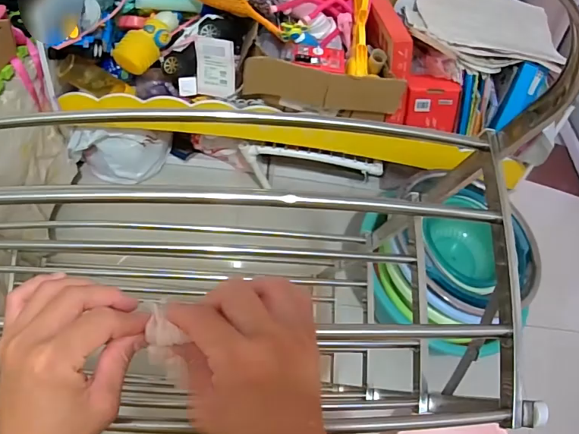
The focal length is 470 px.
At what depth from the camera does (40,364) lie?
19.7 cm

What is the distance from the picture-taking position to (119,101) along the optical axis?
97.8cm

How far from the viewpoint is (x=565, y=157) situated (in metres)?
1.97

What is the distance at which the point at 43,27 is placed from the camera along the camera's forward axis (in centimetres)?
86.4

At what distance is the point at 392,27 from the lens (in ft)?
3.10

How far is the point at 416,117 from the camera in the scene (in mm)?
1076

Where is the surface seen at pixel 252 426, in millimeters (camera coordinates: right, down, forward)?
(-16, 103, 213)

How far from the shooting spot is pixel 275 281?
0.872 ft

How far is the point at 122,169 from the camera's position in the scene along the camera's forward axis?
47.90 inches

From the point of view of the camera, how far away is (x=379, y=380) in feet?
2.01

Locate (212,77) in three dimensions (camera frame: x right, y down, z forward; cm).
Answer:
(-16.7, -32.4, 103.4)
